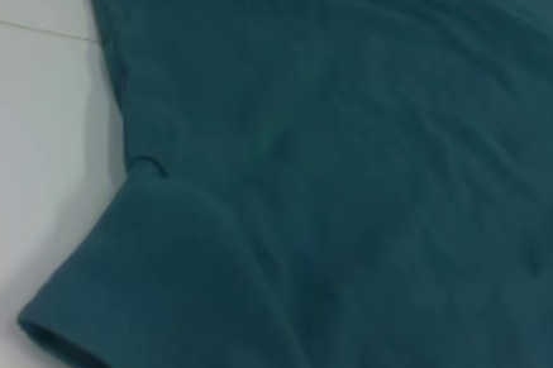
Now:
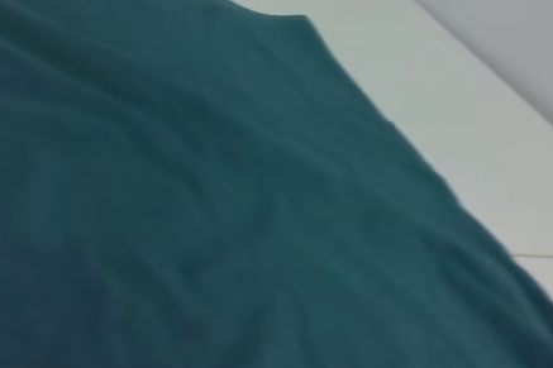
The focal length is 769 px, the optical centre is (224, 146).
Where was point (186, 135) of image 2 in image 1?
[489, 39]
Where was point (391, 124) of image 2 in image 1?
out of view
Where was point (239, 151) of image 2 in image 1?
[539, 57]
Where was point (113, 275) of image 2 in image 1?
[449, 134]
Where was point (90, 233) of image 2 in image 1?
[424, 101]
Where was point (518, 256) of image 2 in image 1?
out of view
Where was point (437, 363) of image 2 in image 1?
out of view
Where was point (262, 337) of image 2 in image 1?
out of view
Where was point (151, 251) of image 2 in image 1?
[476, 123]
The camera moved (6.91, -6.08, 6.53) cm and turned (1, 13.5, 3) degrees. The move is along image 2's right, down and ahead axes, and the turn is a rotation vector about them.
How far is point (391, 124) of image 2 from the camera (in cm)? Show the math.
Match in image 1: out of view, so can't triangulate
Depth ≈ 64.1 cm
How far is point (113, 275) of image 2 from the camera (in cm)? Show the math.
Match in image 1: (449, 134)
Lens distortion: small
Corrected for the turn = (449, 134) rotated by (-1, -13.5, -3) degrees = (261, 141)
Shift in x = 261 - 113 = 148 px
Pixels from centre = 261 - 224 = 37 px
Depth = (focal length × move right - pixels from centre × move ahead) / shift = (769 × 6.91 - 37 × 6.53) / 148 = (5313.79 - 241.61) / 148 = 5072.18 / 148 = 34.3 cm
